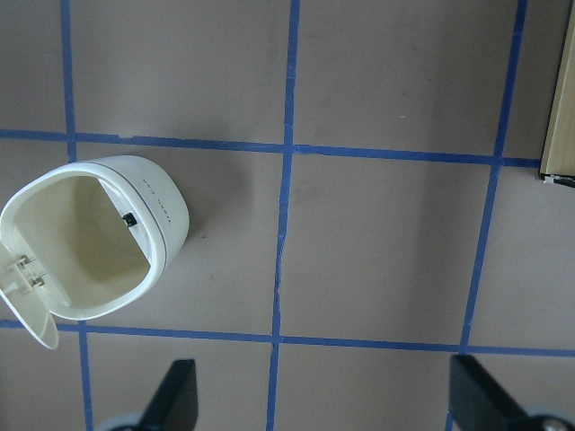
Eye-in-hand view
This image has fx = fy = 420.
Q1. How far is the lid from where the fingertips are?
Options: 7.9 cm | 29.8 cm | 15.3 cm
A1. 29.8 cm

